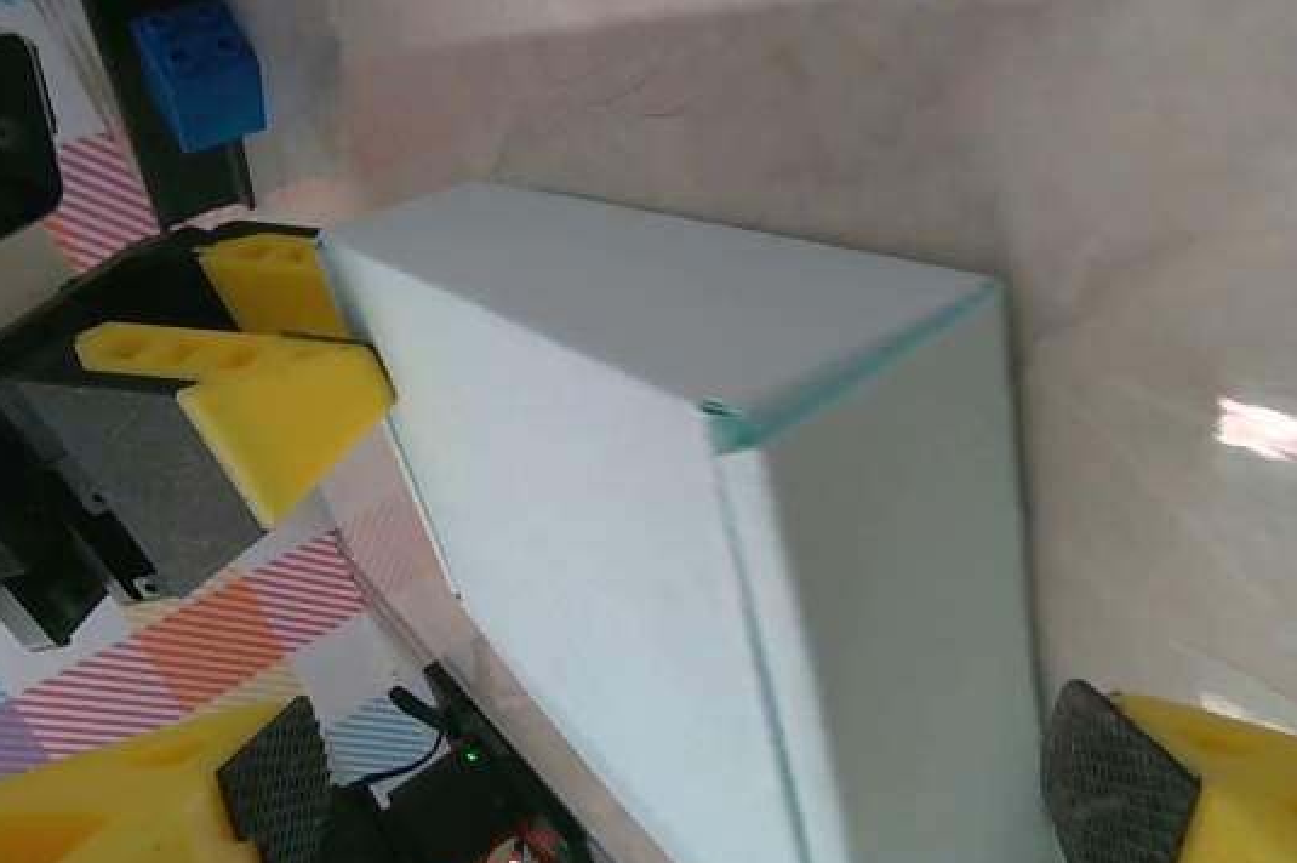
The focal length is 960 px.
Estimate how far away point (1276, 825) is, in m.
0.06
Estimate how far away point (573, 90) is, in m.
0.17
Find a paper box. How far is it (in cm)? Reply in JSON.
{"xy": [713, 459], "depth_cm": 9.9}
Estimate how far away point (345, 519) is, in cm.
68.9
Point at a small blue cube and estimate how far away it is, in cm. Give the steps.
Pixel: (195, 56)
Opposite edges: (181, 8), (225, 141)
Span in the image = √((225 − 181)² + (141 − 8)²) = 140 px
Physical span ≈ 4.8 cm
Depth = focal length × physical span ÷ span in the image = 960 × 4.8 ÷ 140 = 32.9 cm
